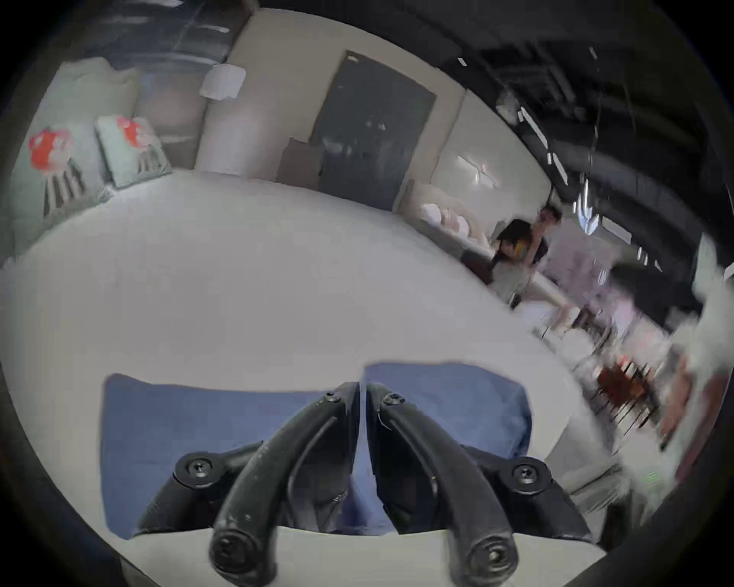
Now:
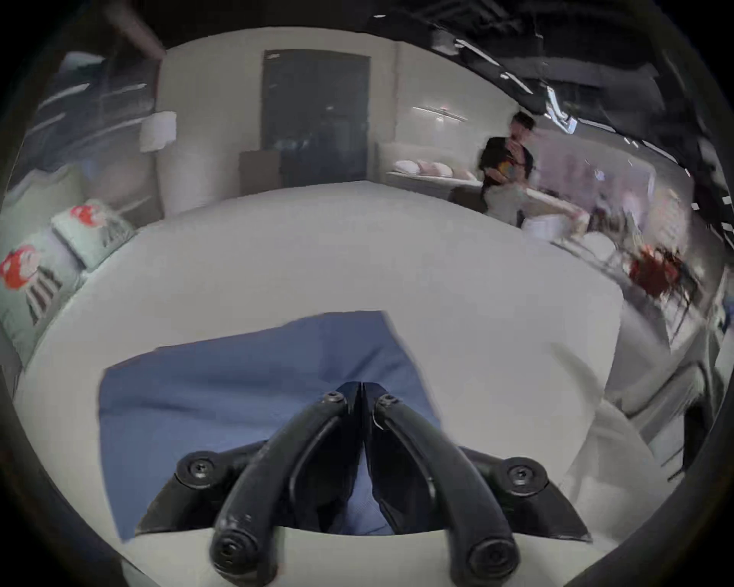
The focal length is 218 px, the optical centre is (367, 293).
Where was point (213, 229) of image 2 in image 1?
[260, 214]
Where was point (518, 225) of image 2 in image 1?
[512, 306]
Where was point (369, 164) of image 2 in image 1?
[399, 196]
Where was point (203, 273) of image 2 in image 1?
[260, 265]
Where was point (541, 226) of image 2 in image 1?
[532, 311]
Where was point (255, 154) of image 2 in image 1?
[301, 145]
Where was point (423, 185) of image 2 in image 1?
[440, 236]
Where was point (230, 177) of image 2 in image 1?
[269, 155]
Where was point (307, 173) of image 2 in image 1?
[340, 182]
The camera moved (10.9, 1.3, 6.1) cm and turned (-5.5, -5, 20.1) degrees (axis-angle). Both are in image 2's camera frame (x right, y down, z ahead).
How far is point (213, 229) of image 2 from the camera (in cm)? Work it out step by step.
In image 1: (260, 214)
Lens distortion: too large to triangulate
Depth by eye ≈ 50.3 cm
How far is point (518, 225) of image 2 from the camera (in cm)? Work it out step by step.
In image 1: (512, 306)
Lens distortion: too large to triangulate
Depth by eye ≈ 130.1 cm
